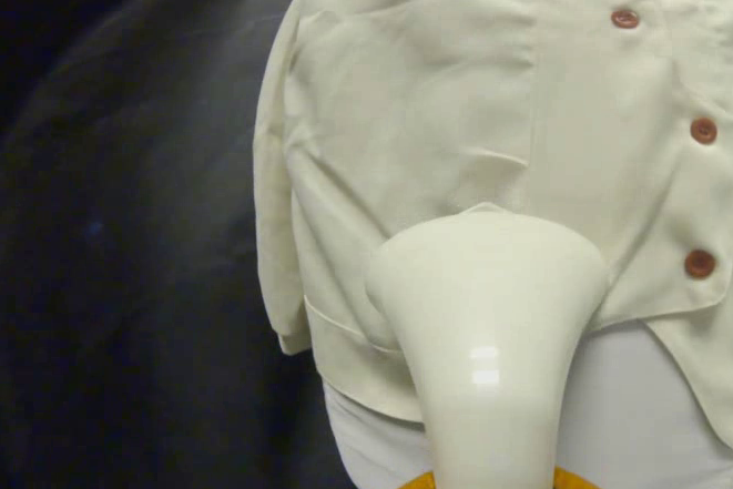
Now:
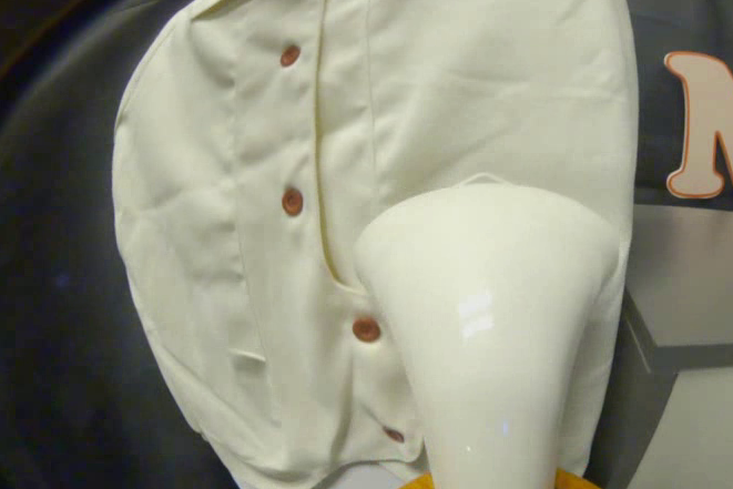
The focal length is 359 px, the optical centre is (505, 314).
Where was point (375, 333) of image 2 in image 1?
[713, 134]
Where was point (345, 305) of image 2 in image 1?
[686, 101]
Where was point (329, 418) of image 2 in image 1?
[618, 236]
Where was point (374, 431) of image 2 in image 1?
[667, 262]
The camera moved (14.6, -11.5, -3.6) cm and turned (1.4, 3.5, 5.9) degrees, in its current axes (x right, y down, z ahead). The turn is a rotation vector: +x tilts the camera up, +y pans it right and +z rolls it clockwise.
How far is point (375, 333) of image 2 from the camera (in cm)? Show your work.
Match in image 1: (713, 134)
Lens distortion: too large to triangulate
Depth ~ 17.2 cm
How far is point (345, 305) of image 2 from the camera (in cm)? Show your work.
Match in image 1: (686, 101)
Lens distortion: too large to triangulate
Depth ~ 16.7 cm
